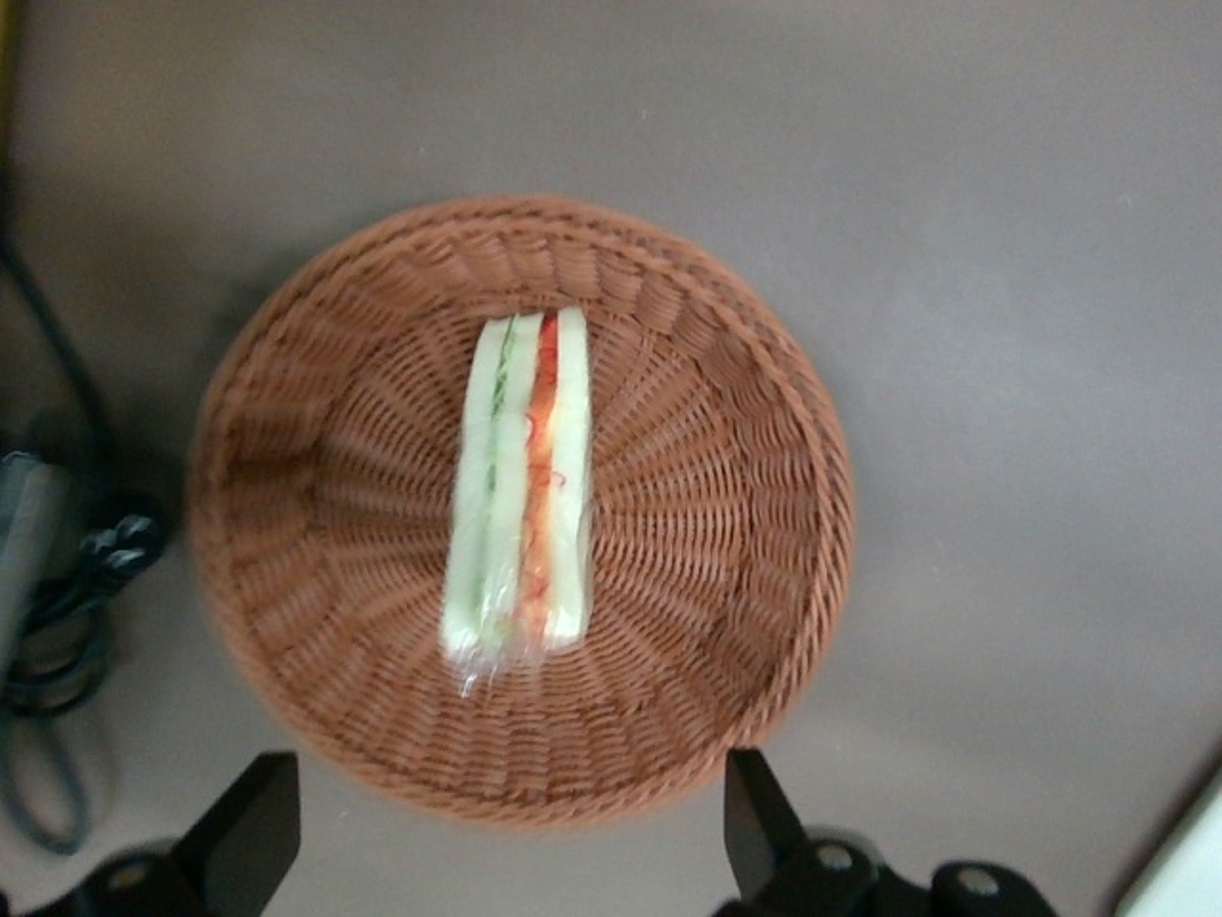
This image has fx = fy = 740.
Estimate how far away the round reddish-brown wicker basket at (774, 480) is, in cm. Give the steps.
True size ≈ 28.2 cm
Edges: (276, 707), (771, 311)
Apparent size = √((771 - 276)² + (707 - 311)²) = 634 px
Distance = focal length × true size / apparent size = 740 × 28.2 / 634 = 32.9 cm
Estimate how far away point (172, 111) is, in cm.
33.4
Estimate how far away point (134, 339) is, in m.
0.36
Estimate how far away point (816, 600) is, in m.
0.32
